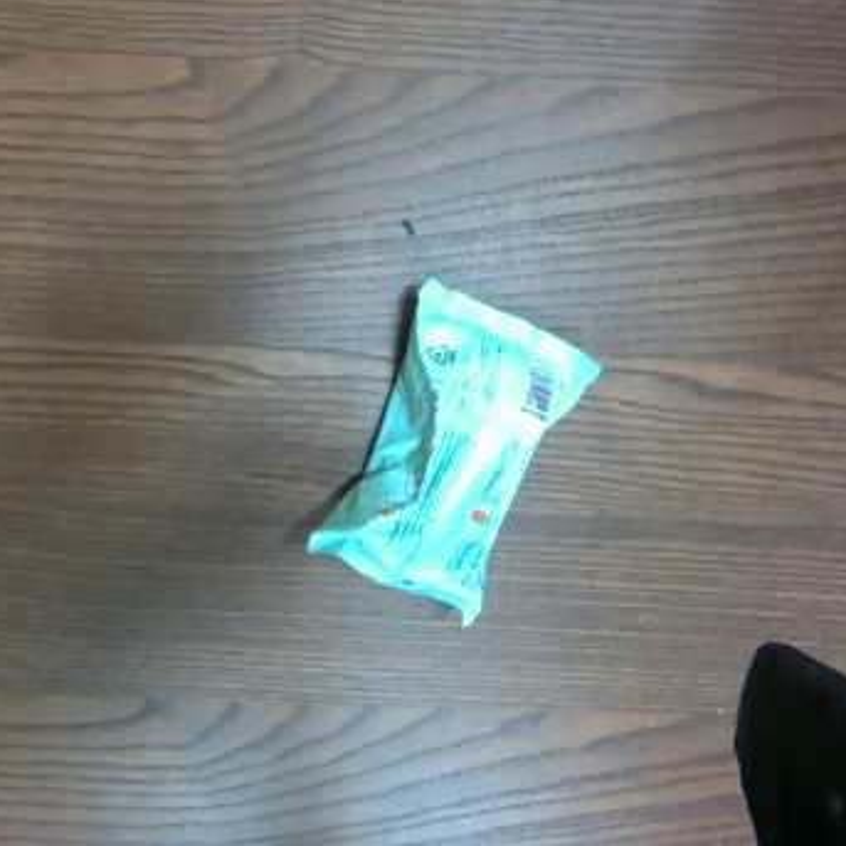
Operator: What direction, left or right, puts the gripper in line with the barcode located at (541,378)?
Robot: From what I can see, right.
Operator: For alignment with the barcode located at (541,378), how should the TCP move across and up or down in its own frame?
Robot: Move the gripper 9.6 centimeters to the right and 6.3 centimeters down.
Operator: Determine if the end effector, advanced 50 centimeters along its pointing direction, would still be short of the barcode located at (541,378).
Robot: no
